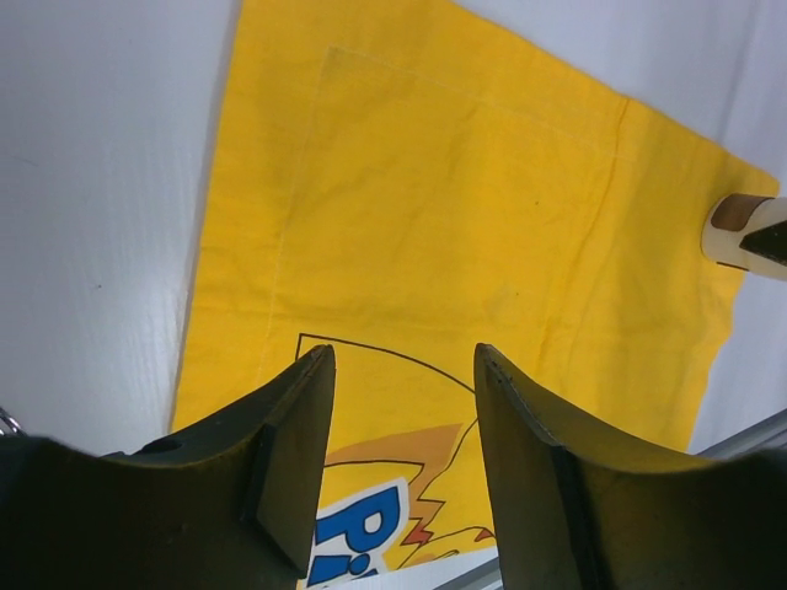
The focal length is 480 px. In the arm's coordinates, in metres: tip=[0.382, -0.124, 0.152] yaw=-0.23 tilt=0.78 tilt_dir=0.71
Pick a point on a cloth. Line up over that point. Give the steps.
Cloth: at (431, 189)
Spot straight below the gripper: (282, 275)
Gap right in the picture: about 0.094 m
Gap up in the picture: about 0.042 m
Picture right, in the arm's axes = (cos(yaw), sin(yaw)) = (cos(-0.23), sin(-0.23)) = (0.974, -0.228)
Picture up, in the arm's axes = (-sin(yaw), cos(yaw)) = (0.228, 0.974)
Move = gap right * picture right + gap up * picture up = 0.094 * (0.974, -0.228) + 0.042 * (0.228, 0.974) = (0.101, 0.019) m
New position = tip + move = (0.382, -0.124) + (0.101, 0.019) = (0.483, -0.105) m
Distance to move = sqrt(0.101^2 + 0.019^2) = 0.103 m
Lined up before the move (within 0.02 m)? 0.103 >= 0.02, so no
